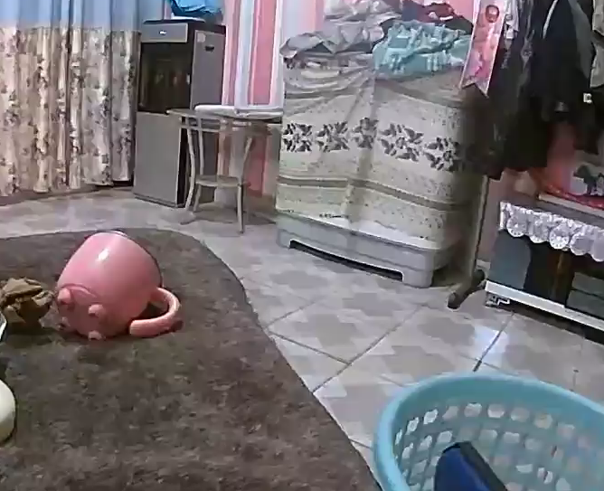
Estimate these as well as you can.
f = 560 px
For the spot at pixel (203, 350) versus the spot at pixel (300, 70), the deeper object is the spot at pixel (300, 70).
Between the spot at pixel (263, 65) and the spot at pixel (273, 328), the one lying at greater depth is the spot at pixel (263, 65).
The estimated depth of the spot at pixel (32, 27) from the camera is 2.46m.
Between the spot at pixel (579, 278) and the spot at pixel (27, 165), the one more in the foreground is the spot at pixel (579, 278).
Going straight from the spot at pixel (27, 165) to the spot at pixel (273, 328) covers 1.84m.
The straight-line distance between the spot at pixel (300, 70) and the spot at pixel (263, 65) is 0.72m.
